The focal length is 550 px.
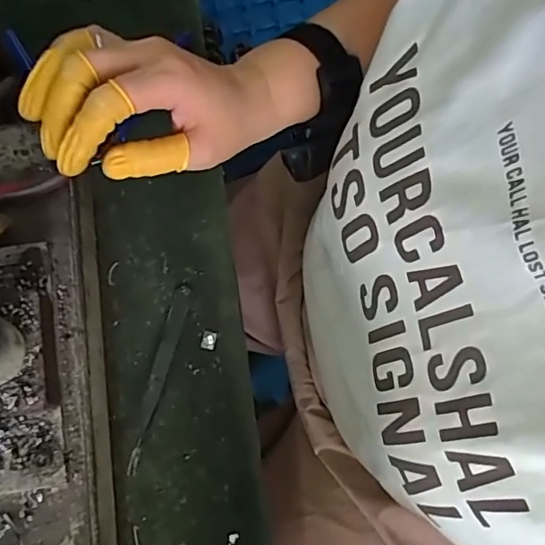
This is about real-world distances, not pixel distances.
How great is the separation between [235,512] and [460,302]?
7.20 inches

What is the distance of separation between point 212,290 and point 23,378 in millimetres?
134

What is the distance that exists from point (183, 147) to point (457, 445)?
21.9 cm

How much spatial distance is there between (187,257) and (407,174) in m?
0.16

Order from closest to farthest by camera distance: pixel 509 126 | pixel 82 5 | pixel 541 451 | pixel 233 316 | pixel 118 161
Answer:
pixel 541 451
pixel 509 126
pixel 118 161
pixel 233 316
pixel 82 5

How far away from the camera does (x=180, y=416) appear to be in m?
0.33

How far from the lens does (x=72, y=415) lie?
0.928 ft

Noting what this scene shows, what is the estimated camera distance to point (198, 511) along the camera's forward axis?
12.44 inches

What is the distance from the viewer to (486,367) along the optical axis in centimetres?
23.8

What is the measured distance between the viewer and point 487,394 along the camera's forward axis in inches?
9.27

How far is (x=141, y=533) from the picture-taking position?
1.018 feet

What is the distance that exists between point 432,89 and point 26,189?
22.1 centimetres

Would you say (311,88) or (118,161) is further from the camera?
(311,88)

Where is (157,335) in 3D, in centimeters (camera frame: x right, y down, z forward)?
(-7.4, 4.1, 34.6)

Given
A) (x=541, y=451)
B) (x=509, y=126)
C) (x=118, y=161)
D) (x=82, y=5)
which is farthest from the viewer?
(x=82, y=5)

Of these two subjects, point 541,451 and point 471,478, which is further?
point 471,478

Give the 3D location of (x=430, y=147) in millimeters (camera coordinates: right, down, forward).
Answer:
(73, -57, 261)

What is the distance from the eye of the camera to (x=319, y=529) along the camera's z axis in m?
0.46

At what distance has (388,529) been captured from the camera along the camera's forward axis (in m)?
0.43

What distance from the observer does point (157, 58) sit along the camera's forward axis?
0.31 m

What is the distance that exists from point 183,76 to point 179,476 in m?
0.23

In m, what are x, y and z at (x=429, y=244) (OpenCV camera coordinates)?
(0.074, -0.012, 0.261)
